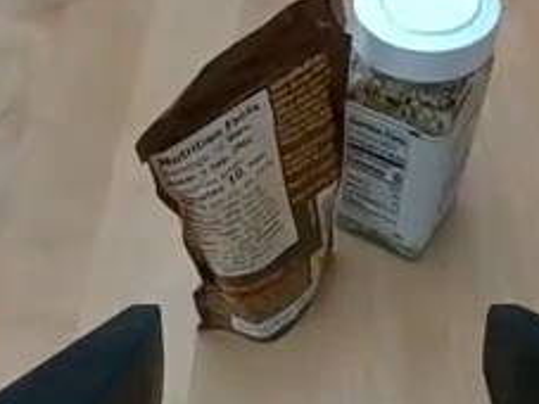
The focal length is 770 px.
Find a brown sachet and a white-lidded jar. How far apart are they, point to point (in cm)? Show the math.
Brown sachet: at (241, 146), depth ≈ 22.1 cm
White-lidded jar: at (426, 8), depth ≈ 22.9 cm
Offset in the image plane ≈ 6.9 cm
Depth offset = 22.9 - 22.1 = 0.8 cm
Straight-line distance = √(offset in the image plane² + depth offset²) = √(6.9² + 0.8²) = 6.9 cm
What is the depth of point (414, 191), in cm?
26.9
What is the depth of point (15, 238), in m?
0.319
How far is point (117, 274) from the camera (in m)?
0.306
